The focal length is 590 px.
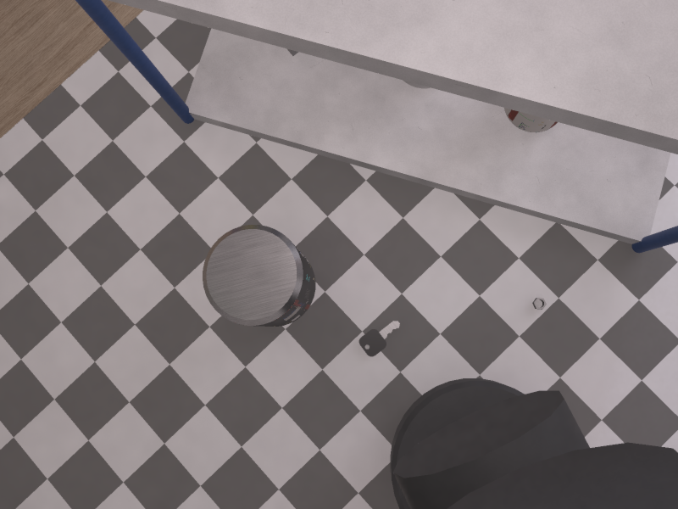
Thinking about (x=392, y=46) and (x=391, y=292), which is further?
(x=391, y=292)

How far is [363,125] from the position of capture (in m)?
0.53

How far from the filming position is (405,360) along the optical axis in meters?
0.52

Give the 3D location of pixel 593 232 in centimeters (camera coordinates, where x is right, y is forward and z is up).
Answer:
(22.6, 52.3, 1.9)

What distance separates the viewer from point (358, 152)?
52.7cm

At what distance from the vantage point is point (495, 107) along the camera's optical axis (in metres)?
0.53

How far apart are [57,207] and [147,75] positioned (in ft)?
0.59

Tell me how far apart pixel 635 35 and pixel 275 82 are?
0.32 m

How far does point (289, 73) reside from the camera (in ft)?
1.77

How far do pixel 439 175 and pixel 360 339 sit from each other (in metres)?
0.16

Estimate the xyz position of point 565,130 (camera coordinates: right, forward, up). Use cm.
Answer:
(20.0, 52.0, 11.0)

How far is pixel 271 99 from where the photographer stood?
53.8 centimetres

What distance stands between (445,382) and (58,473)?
1.156 ft

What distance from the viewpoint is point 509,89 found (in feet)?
1.03

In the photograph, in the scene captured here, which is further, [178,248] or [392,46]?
[178,248]

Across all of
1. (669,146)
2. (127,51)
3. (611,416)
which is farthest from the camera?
(611,416)

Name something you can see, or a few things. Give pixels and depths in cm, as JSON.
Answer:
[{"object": "key", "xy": [376, 338], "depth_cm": 51.9}, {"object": "can", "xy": [258, 277], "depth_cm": 42.4}]

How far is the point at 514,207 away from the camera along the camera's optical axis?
520 mm
